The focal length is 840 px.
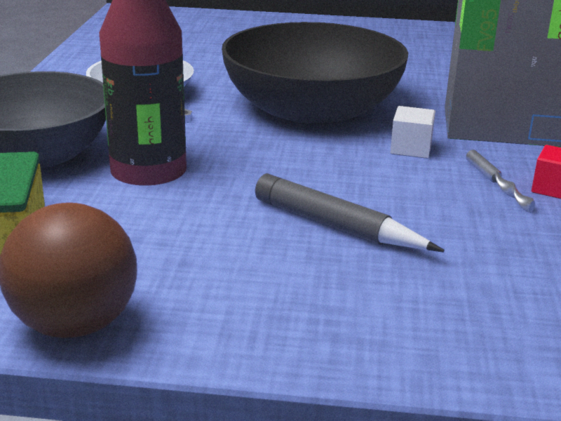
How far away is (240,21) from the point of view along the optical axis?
0.921 meters

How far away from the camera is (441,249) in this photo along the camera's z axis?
488 millimetres

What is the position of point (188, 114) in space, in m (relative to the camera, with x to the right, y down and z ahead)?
(-0.073, -0.076, 0.666)

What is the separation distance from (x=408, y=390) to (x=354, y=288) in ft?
0.283

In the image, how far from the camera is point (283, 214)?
0.541m

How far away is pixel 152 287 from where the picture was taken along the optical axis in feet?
1.525

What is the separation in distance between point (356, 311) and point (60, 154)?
0.798ft

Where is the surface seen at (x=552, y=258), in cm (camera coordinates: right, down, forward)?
(16.2, 2.9, 50.1)

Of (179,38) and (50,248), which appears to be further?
(179,38)

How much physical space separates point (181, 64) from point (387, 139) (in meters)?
0.180

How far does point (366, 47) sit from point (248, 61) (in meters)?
0.103

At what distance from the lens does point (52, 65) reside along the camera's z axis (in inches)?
30.72

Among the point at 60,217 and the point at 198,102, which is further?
the point at 198,102

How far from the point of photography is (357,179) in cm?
58.7

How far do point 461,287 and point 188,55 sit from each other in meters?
0.437

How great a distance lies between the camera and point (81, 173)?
0.586 m

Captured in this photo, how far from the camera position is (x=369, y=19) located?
0.937 meters

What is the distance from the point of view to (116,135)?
1.838 ft

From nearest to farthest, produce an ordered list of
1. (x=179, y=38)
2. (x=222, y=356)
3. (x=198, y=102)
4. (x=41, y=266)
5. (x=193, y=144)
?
(x=41, y=266), (x=222, y=356), (x=179, y=38), (x=193, y=144), (x=198, y=102)

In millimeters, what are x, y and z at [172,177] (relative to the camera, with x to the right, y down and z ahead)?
(-74, -23, 577)

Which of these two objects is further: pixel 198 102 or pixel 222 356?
pixel 198 102

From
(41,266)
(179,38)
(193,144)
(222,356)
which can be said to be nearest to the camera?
(41,266)
